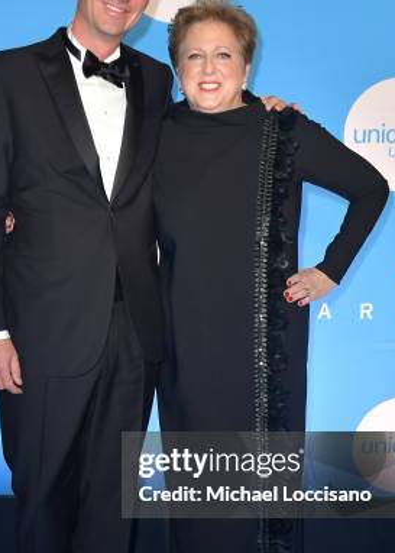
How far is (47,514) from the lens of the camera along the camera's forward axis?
206cm

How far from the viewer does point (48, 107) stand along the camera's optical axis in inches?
75.9

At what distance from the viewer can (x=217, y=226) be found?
1927 millimetres

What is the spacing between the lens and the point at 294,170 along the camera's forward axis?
1.99 meters

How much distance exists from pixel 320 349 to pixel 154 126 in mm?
1139

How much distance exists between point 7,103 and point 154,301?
620mm

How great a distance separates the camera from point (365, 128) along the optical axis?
266 cm

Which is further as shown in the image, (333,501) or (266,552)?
(333,501)

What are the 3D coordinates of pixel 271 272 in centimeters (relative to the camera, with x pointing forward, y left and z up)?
(194, -19, 1)

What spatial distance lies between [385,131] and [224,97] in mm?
923

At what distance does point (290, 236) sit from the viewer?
1.98 m

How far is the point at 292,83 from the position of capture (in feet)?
8.70

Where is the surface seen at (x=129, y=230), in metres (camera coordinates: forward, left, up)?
(1.95, 0.17, 0.12)

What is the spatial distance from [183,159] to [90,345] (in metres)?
0.53

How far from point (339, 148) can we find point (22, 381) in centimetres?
104

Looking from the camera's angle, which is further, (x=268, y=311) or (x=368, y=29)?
(x=368, y=29)

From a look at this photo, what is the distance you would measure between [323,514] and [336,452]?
23cm

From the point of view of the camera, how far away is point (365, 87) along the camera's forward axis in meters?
2.65

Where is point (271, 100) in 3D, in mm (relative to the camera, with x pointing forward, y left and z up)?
(2033, -191, 456)

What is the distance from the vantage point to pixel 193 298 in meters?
1.96

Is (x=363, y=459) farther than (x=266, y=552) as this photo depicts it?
Yes
